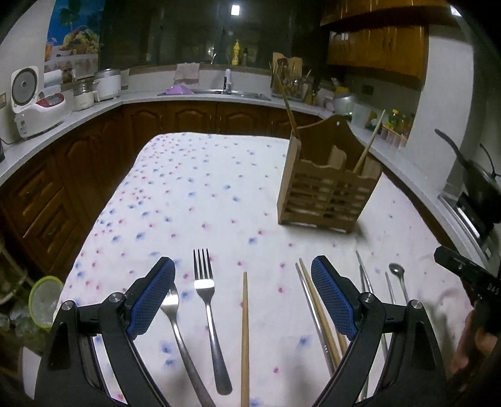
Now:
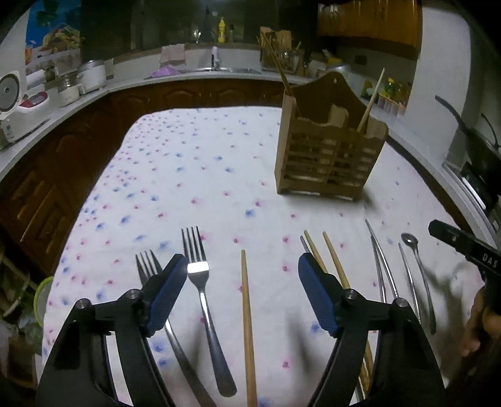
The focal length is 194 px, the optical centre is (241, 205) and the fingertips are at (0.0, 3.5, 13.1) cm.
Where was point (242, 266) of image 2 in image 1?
[243, 286]
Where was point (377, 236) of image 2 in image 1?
[366, 266]
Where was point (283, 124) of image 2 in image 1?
[288, 160]
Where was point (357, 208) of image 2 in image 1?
[349, 239]
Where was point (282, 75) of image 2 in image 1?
[289, 113]
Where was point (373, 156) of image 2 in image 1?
[366, 194]
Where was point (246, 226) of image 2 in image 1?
[249, 252]
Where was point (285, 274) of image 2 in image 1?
[280, 294]
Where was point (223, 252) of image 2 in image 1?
[227, 273]
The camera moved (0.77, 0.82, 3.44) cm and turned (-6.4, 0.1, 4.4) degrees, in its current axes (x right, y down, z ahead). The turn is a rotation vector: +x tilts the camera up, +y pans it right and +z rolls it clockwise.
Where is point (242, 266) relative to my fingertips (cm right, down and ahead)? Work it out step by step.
In image 1: (243, 286)
Lens distortion: small
Without the rotation = (243, 286) rotated by (6.4, -0.1, -4.4) degrees = (248, 261)
Shift in x = 248 - 242 = 6 px, too small to triangulate
Depth: about 19.3 cm
Right of the camera: about 0.1 cm
Down from the camera: about 6.3 cm
From the fingertips = (right, down, depth) - fingertips = (0.1, 6.3, 19.3) - (0.0, 3.5, 13.1) = (0.1, 2.8, 6.2) cm
Between the fingers? no
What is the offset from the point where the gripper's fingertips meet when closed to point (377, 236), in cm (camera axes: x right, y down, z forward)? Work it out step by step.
In image 1: (366, 266)
Lens distortion: too large to triangulate
Depth: about 22.8 cm
Right of the camera: about 19.9 cm
Down from the camera: about 4.5 cm
From the fingertips = (right, down, depth) - fingertips = (19.9, 4.5, 22.8) - (0.0, 3.5, 13.1) = (19.9, 1.0, 9.7) cm
Between the fingers? no
